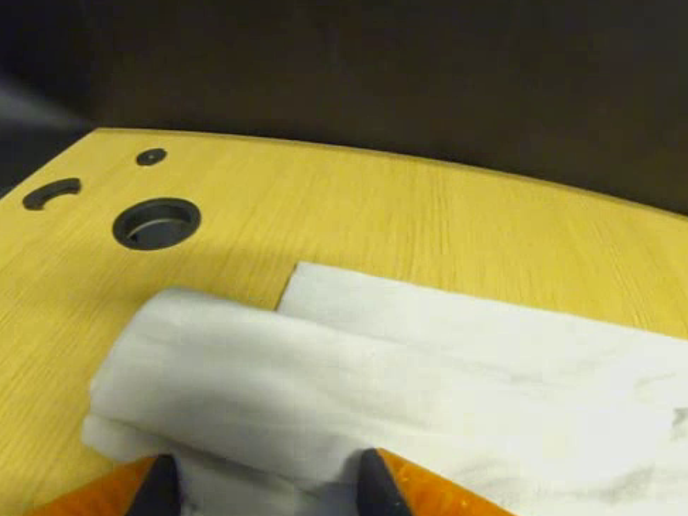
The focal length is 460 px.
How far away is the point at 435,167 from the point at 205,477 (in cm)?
27.4

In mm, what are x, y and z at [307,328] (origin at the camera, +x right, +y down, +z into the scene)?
(-14, 31, 174)

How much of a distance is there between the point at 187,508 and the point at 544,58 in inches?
12.09

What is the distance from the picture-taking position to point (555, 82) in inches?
9.53

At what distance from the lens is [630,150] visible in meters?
0.27

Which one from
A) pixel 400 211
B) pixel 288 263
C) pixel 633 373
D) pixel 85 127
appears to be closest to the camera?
pixel 633 373

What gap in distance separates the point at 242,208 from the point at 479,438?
0.20m

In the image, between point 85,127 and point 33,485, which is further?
point 85,127

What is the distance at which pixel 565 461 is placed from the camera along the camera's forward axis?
0.14 meters

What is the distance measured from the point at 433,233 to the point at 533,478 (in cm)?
16.4

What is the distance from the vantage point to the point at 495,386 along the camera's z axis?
161mm

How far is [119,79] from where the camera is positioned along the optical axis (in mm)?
290

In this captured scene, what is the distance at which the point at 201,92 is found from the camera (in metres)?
0.30

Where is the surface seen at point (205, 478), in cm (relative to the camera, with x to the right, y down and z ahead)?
(-4.3, 8.3, 12.7)

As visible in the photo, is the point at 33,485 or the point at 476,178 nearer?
the point at 33,485

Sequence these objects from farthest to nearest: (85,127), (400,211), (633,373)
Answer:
(85,127), (400,211), (633,373)

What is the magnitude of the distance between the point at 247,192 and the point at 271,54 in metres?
0.10

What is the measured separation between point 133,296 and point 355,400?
0.403ft

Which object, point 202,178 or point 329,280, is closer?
point 329,280

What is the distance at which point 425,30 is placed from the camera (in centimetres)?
23.1

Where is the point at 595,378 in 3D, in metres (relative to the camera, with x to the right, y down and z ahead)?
(0.111, 0.056, 0.168)

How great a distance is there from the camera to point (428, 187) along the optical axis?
0.986 feet

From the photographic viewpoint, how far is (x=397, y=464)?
0.13 meters
